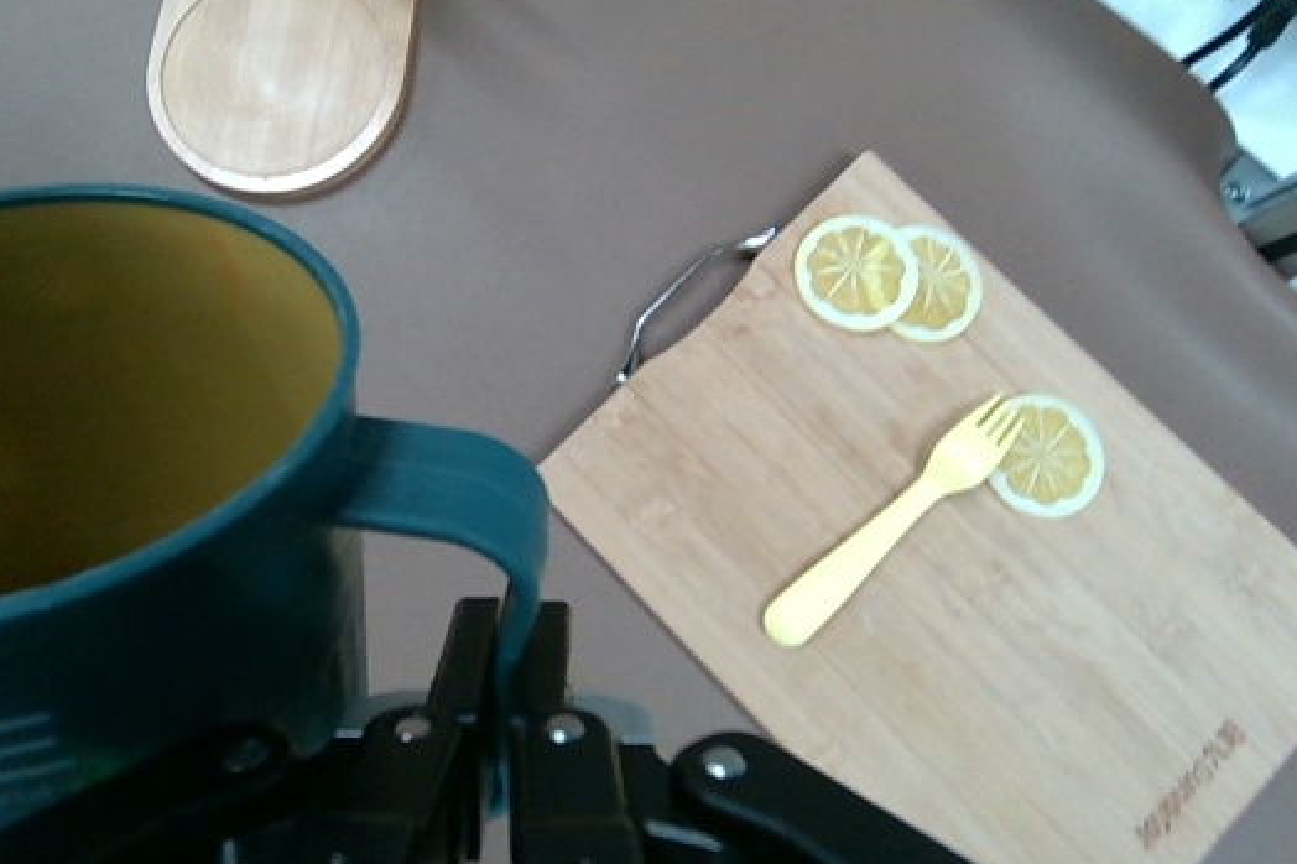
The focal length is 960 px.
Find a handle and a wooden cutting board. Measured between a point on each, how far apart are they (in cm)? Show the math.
Handle: at (830, 580), depth ≈ 43.8 cm
Wooden cutting board: at (1068, 696), depth ≈ 43.5 cm
Difference across the image ≈ 12.1 cm
Depth difference = 43.8 - 43.5 = 0.3 cm
Total distance = √(difference across the image² + depth difference²) = √(12.1² + 0.3²) = 12.1 cm
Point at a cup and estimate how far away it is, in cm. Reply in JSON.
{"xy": [82, 479], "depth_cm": 16.7}
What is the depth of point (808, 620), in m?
0.435
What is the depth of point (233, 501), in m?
0.103
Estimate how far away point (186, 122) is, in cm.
49.9
